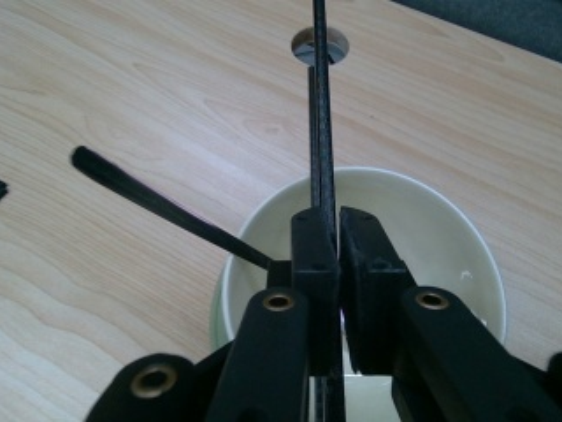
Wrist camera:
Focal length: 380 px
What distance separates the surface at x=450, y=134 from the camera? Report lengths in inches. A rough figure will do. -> That's 11 in.
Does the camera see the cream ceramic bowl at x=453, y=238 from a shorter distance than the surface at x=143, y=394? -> no
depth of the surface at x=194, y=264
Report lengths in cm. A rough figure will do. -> 24 cm.
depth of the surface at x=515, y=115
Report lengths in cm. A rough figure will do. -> Looks like 29 cm.
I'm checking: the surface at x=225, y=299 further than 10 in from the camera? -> no
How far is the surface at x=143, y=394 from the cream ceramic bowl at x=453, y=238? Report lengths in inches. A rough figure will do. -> It's about 6 in.
